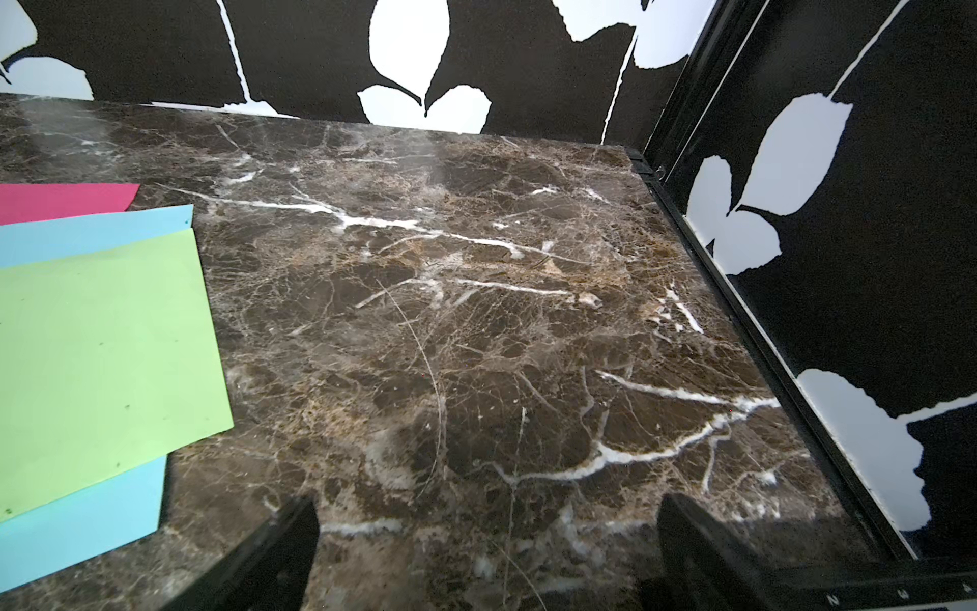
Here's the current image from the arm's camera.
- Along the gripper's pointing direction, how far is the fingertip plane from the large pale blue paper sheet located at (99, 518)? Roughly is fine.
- 3 cm
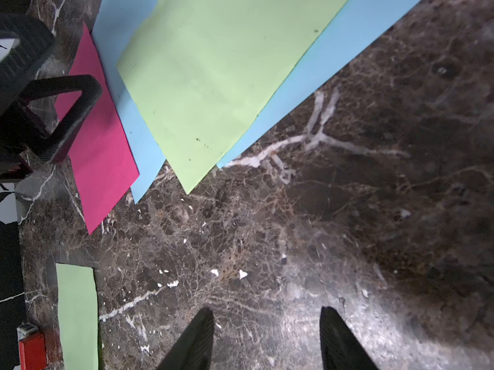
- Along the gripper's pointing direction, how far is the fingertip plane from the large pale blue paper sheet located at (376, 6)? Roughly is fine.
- 8 cm
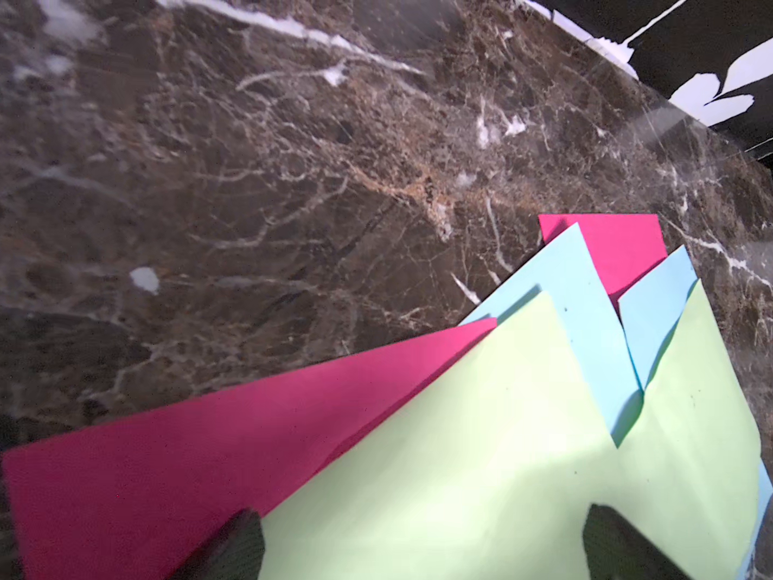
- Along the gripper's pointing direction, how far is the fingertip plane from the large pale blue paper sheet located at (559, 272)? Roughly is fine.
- 12 cm
